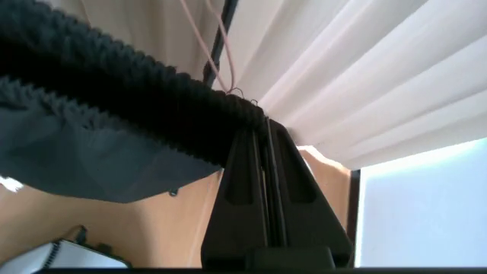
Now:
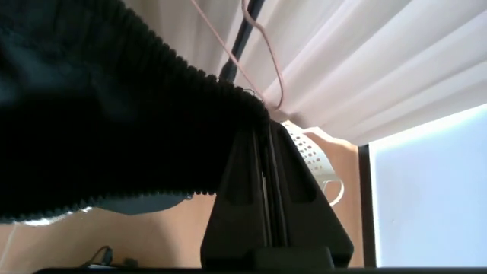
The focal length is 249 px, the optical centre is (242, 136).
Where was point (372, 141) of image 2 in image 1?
[366, 166]
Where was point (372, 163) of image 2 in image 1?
[362, 189]
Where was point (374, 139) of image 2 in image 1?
[368, 164]
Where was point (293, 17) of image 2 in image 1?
[288, 30]
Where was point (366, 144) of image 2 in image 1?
[358, 170]
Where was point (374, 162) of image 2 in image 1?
[365, 188]
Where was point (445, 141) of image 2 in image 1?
[434, 174]
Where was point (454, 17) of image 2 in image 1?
[439, 49]
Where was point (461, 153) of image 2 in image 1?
[448, 188]
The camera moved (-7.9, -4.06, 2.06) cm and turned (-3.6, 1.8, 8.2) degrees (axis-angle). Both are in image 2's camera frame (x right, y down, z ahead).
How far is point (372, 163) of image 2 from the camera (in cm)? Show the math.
In image 1: (362, 189)
Lens distortion: small
Without the rotation = (362, 189) rotated by (3.6, -1.8, -8.2) degrees = (357, 156)
Parallax in x = 357 - 372 = -15 px
Pixels from centre = 357 - 242 = 115 px
Depth = (focal length * move right - pixels from centre * move ahead) / parallax = (249 * (-7.9) - 115 * 2.06) / (-15) = (-1967.1 - 236.9) / (-15) = -2204 / (-15) = 146.9 cm
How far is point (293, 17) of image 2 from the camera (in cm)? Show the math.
In image 1: (288, 30)
Lens distortion: small
Without the rotation = (288, 30) rotated by (3.6, -1.8, -8.2) degrees = (264, 6)
Parallax in x = 264 - 293 = -29 px
Pixels from centre = 264 - 242 = 22 px
Depth = (focal length * move right - pixels from centre * move ahead) / parallax = (249 * (-7.9) - 22 * 2.06) / (-29) = (-1967.1 - 45.32) / (-29) = -2012.42 / (-29) = 69.4 cm
